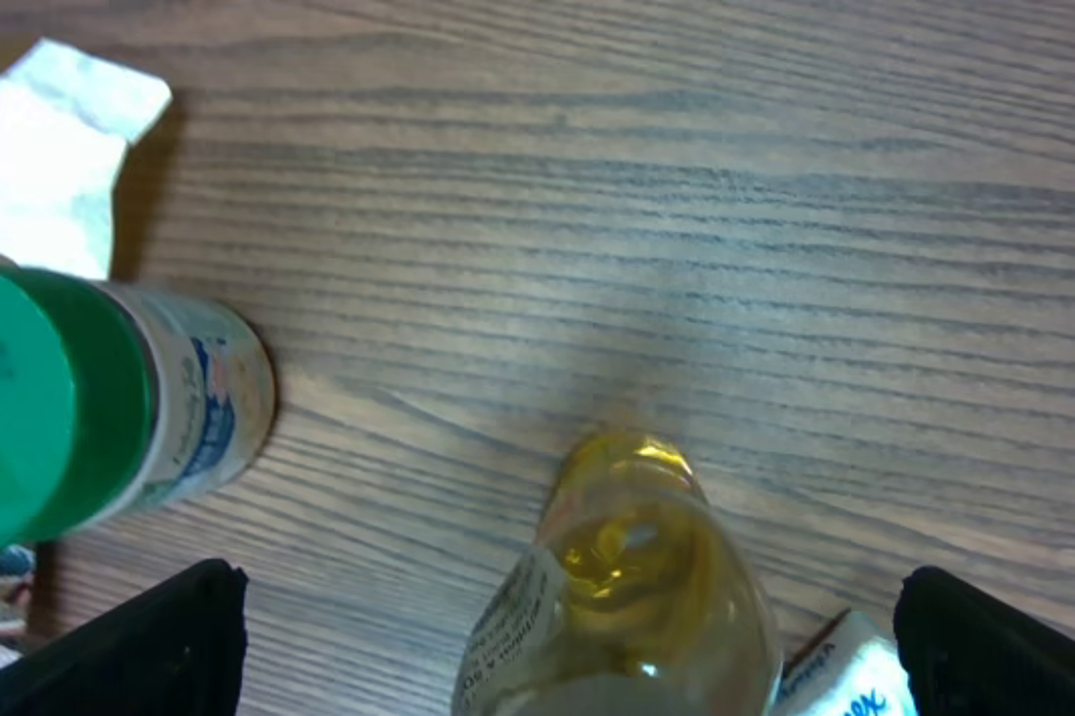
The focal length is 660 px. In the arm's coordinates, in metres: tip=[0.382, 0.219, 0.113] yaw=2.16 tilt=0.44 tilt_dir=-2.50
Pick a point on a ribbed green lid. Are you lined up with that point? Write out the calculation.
Ribbed green lid: at (49, 366)
Going straight down, the gripper lands at: (598, 470)
Offset right in the picture ≈ -0.116 m
Offset up in the picture ≈ 0.034 m
Picture right, in the arm's axes = (cos(yaw), sin(yaw)) = (cos(2.16), sin(2.16)) = (-0.556, 0.831)
Picture up, in the arm's axes = (-sin(yaw), cos(yaw)) = (-0.831, -0.556)
Move = offset right · picture right + offset up · picture up = -0.116 · (-0.556, 0.831) + 0.034 · (-0.831, -0.556) = (0.036, -0.115) m
Target = tip + move = (0.382, 0.219) + (0.036, -0.115) = (0.418, 0.104) m
Distance to move = √(0.036² + (-0.115)²) = 0.121 m
Lined up (within 0.02 m)? 0.121 ≥ 0.02, so no
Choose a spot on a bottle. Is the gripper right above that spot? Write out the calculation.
Bottle: at (111, 384)
Going straight down, the gripper lands at: (598, 470)
Offset right in the picture ≈ -0.109 m
Offset up in the picture ≈ 0.030 m
Picture right, in the arm's axes = (cos(yaw), sin(yaw)) = (cos(2.16), sin(2.16)) = (-0.556, 0.831)
Picture up, in the arm's axes = (-sin(yaw), cos(yaw)) = (-0.831, -0.556)
Move = offset right · picture right + offset up · picture up = -0.109 · (-0.556, 0.831) + 0.030 · (-0.831, -0.556) = (0.036, -0.107) m
Target = tip + move = (0.382, 0.219) + (0.036, -0.107) = (0.418, 0.112) m
Distance to move = √(0.036² + (-0.107)²) = 0.113 m
Lined up (within 0.02 m)? 0.113 ≥ 0.02, so no
